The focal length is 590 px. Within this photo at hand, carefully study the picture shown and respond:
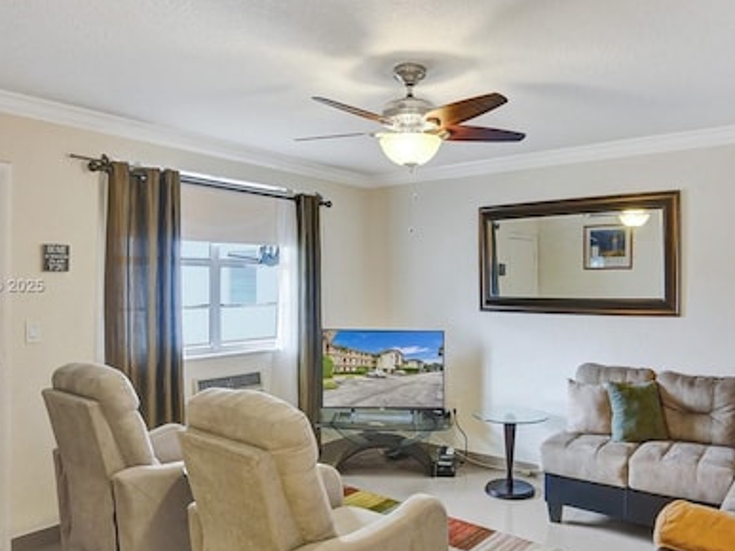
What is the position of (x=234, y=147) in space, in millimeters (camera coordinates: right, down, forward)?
(-990, -966, 4581)

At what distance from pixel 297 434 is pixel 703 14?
7.23ft

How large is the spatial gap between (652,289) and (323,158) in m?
2.79

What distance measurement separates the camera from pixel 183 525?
2853 millimetres

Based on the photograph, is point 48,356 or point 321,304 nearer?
point 48,356

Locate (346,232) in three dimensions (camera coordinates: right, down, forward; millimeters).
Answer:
(-178, -398, 5623)

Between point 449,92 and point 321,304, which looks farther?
point 321,304

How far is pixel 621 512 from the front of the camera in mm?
3443

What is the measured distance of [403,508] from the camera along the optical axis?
2216 mm

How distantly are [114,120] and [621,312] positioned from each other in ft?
12.2

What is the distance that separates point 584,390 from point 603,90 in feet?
6.61

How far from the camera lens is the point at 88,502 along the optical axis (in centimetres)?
288

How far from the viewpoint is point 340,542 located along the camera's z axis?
6.37 ft

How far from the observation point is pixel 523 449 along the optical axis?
188 inches

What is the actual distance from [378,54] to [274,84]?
28.2 inches

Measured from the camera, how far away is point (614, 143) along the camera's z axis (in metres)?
4.26

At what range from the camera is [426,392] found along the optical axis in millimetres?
4767

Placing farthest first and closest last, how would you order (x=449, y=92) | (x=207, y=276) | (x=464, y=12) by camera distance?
1. (x=207, y=276)
2. (x=449, y=92)
3. (x=464, y=12)

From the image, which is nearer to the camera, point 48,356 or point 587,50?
point 587,50

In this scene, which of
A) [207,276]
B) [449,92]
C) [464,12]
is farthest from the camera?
[207,276]

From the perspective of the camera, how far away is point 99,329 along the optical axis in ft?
12.6

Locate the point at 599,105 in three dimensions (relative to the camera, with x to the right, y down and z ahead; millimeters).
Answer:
(1372, -997, 3403)

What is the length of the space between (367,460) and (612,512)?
227 centimetres
